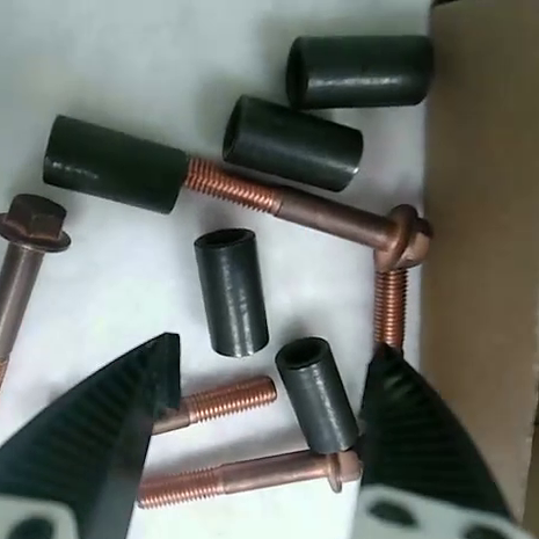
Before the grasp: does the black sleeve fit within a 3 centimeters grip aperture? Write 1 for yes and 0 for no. 1
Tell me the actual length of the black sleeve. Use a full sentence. Judging from the image, the black sleeve is about 4 centimeters long.
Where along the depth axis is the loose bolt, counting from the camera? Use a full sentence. The camera is separated from the loose bolt by 14 centimeters.
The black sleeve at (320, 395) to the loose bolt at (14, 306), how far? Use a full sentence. The 3D distance between the black sleeve and the loose bolt comes to 9 centimeters.
